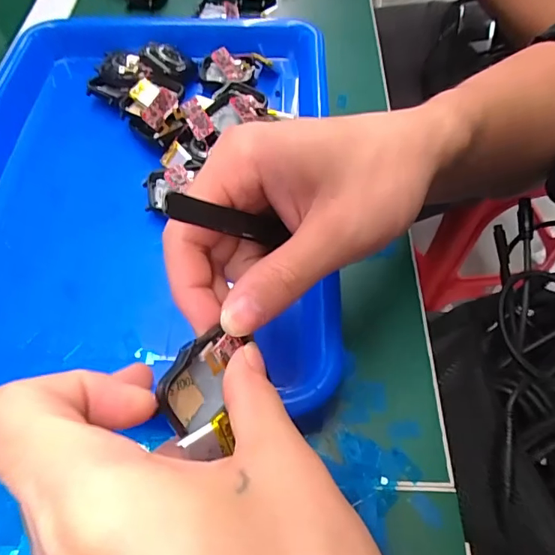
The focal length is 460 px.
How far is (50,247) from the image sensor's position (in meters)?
0.30

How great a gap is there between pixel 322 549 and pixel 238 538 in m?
0.02

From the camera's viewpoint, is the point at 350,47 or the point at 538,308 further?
the point at 350,47

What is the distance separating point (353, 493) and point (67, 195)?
27.0 cm

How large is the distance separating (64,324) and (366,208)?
0.19 meters

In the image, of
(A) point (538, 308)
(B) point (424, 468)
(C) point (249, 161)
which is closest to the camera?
(C) point (249, 161)

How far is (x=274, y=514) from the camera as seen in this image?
0.351ft

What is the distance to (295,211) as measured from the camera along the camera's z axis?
0.18 metres

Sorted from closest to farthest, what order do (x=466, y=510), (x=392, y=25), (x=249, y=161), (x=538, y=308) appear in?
1. (x=249, y=161)
2. (x=466, y=510)
3. (x=538, y=308)
4. (x=392, y=25)

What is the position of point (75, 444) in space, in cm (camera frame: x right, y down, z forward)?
(-4.7, 3.9, 10.5)

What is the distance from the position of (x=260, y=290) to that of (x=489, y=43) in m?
0.59

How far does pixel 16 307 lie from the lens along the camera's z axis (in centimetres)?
26.9

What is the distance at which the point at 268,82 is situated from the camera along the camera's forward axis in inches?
15.37

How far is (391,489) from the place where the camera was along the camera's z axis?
225mm

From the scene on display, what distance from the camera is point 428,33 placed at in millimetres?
853

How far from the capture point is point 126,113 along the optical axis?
1.111 ft

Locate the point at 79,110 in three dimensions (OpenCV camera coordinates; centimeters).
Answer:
(-16.0, -13.4, 37.1)

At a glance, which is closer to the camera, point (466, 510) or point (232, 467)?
point (232, 467)

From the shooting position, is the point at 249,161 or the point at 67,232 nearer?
the point at 249,161

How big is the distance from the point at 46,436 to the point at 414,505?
18.2cm

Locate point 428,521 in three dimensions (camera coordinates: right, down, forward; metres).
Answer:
(0.071, 0.116, 0.217)

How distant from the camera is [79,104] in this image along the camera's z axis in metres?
0.38

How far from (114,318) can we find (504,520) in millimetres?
291
